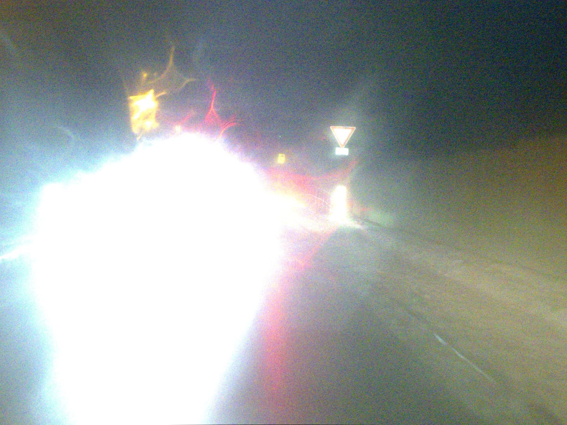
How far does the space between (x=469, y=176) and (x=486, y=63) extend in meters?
25.5

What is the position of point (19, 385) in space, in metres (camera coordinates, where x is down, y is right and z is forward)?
(1.31, -2.00, 9.21)

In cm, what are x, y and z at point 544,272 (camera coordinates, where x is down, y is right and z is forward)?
(88, 383, 1789)

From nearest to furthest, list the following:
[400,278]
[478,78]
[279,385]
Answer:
[279,385]
[400,278]
[478,78]

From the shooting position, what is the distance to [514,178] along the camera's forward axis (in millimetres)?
20956

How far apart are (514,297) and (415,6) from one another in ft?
124

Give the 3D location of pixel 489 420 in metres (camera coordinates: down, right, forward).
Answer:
(1.35, 1.35, 7.94)

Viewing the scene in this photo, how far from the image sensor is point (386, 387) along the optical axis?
9220 mm

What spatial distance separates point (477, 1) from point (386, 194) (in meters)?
16.3

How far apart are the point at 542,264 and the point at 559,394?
34.2ft

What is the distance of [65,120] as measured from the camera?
39994mm

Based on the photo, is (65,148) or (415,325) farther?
(65,148)

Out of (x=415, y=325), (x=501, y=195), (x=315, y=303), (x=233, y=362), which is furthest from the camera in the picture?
(x=501, y=195)

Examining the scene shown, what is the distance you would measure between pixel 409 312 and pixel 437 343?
269 cm

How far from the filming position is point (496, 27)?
48125 millimetres

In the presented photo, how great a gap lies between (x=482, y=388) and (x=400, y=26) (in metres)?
43.8

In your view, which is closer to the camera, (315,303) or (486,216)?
(315,303)

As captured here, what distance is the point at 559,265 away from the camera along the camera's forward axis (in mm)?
17462

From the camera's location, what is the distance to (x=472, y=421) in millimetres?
7936

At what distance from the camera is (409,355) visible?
35.8 ft

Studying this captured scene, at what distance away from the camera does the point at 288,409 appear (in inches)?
330

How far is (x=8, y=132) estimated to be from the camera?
39577 mm

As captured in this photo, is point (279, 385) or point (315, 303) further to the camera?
point (315, 303)
